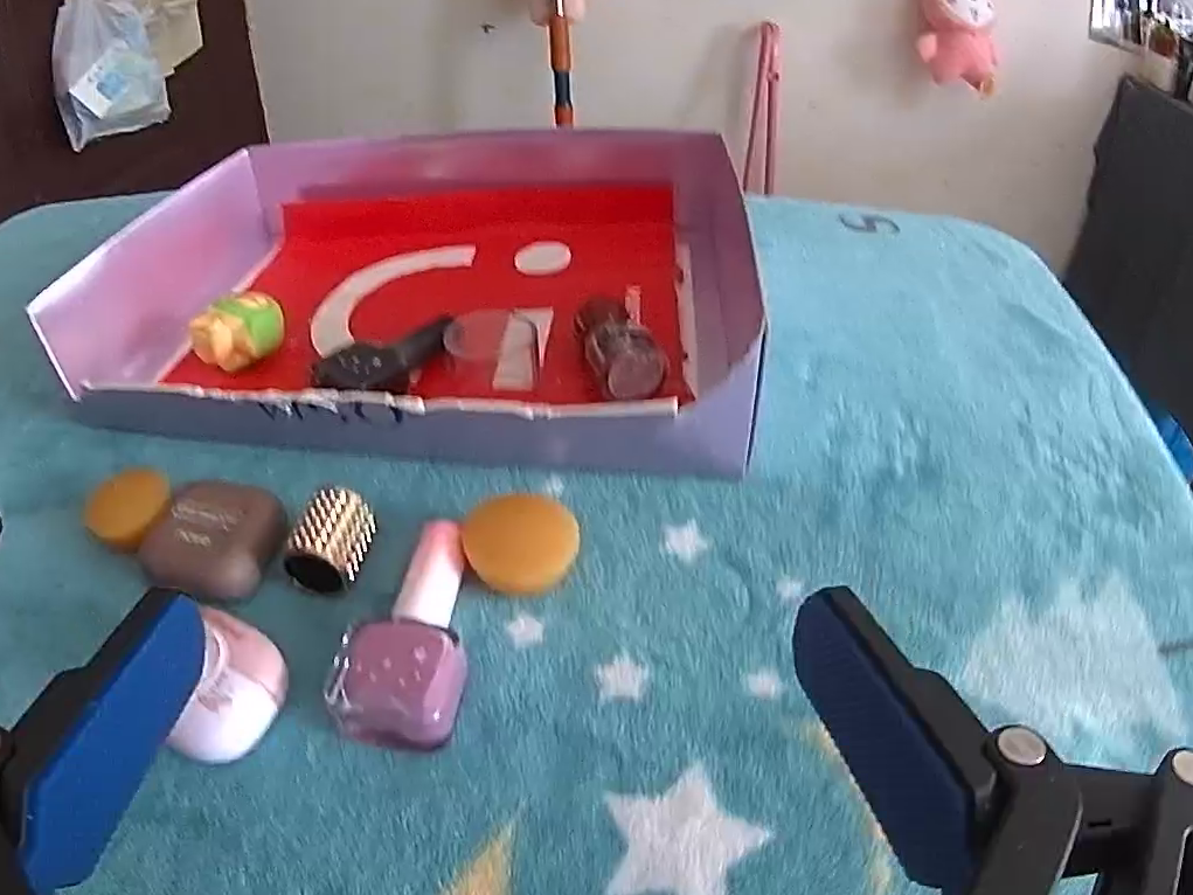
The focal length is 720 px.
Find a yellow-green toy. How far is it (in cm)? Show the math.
Location: (237, 328)
Edges: (197, 358), (279, 303)
Size in pixels = √((279 - 197)² + (358 - 303)²) = 99 px
Physical size ≈ 4.8 cm
Depth = focal length × physical size / size in pixels = 720 × 4.8 / 99 = 34.9 cm
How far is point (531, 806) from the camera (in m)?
0.164
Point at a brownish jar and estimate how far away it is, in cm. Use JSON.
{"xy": [622, 349], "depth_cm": 28.3}
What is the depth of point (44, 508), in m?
0.273
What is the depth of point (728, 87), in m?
1.204
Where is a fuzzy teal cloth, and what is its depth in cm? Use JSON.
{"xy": [904, 512], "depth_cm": 22.9}
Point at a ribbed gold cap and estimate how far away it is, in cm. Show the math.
Location: (331, 538)
Edges: (308, 591), (352, 490)
Size in pixels = √((352 - 308)² + (591 - 490)²) = 110 px
Physical size ≈ 3.7 cm
Depth = focal length × physical size / size in pixels = 720 × 3.7 / 110 = 24.2 cm
